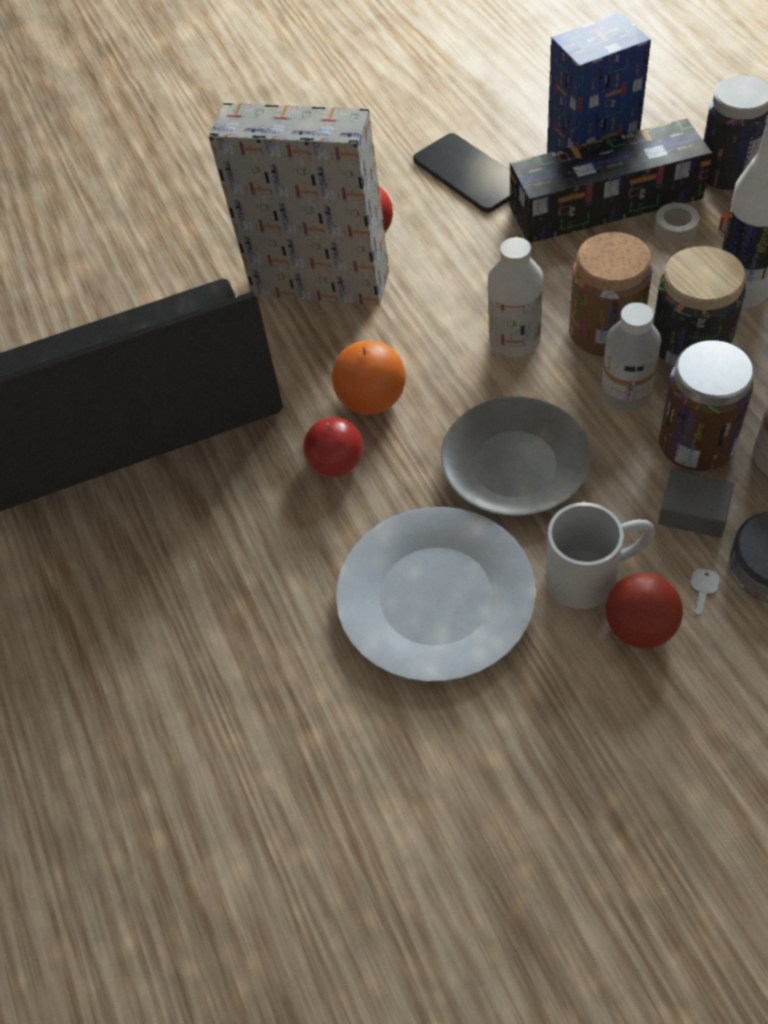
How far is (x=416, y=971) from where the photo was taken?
2.669 feet

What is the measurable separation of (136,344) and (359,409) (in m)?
0.251

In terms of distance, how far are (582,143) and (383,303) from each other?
0.307 metres

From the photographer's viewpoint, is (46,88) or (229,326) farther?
(46,88)

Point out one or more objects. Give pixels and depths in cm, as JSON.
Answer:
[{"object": "box", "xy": [596, 82], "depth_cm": 118.4}, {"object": "jar", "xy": [706, 405], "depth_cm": 96.5}]

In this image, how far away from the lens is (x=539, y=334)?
1147 millimetres

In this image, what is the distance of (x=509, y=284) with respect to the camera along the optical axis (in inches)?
42.30

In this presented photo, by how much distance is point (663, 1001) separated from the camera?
30.91 inches

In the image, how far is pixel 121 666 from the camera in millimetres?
987

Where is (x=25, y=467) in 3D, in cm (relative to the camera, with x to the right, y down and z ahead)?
(-35.7, -4.4, 104.9)

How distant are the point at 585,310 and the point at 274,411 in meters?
0.345

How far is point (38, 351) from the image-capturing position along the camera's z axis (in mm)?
1213

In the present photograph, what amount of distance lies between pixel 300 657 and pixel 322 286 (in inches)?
18.06

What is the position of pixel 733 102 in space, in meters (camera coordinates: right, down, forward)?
(0.392, -0.460, 1.180)

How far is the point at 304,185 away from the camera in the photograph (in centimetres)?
109.1

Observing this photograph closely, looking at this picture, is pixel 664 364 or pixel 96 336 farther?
pixel 96 336

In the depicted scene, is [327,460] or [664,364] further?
[664,364]

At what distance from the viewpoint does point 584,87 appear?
118.3 centimetres
